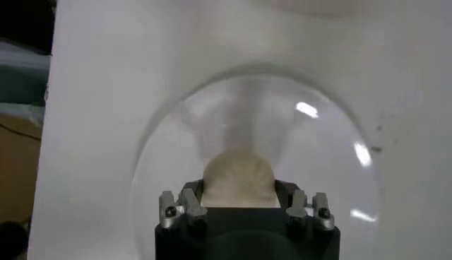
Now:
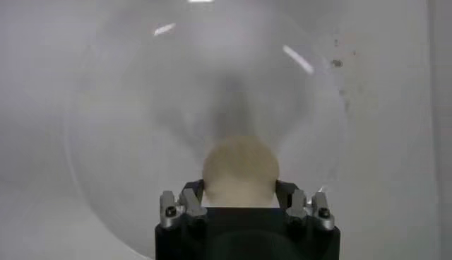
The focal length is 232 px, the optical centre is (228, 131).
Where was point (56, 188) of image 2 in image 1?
[111, 231]
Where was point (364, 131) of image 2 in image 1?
[387, 217]
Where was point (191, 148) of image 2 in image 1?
hidden
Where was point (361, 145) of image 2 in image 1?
[382, 229]
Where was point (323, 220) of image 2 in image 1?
on the gripper
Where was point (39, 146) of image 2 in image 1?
[103, 194]
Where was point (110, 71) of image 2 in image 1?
[173, 138]
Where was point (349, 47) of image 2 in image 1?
[385, 138]
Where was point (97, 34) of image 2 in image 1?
[165, 102]
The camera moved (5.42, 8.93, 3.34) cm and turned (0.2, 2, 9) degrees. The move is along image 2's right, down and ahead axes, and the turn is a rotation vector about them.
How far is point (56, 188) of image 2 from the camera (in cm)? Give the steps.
Same point in image 1: (111, 231)
Lens distortion: small
Without the rotation = (111, 231) rotated by (-0.2, -2, -9) degrees = (118, 252)
Parallax in y = 252 - 188 = 64 px
Pixels from centre = 252 - 131 = 121 px
Depth = (focal length * move down - pixels from centre * move ahead) / parallax = (232 * 8.93 - 121 * 3.34) / 64 = (2071.76 - 404.14) / 64 = 1667.62 / 64 = 26.1 cm
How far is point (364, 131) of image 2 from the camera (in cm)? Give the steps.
Same point in image 1: (387, 217)
Lens distortion: small
Without the rotation = (387, 217) rotated by (-0.2, -2, -9) degrees = (387, 191)
Parallax in y = 191 - 131 = 60 px
Pixels from centre = 191 - 131 = 60 px
Depth = (focal length * move down - pixels from centre * move ahead) / parallax = (232 * 8.93 - 60 * 3.34) / 60 = (2071.76 - 200.4) / 60 = 1871.36 / 60 = 31.2 cm
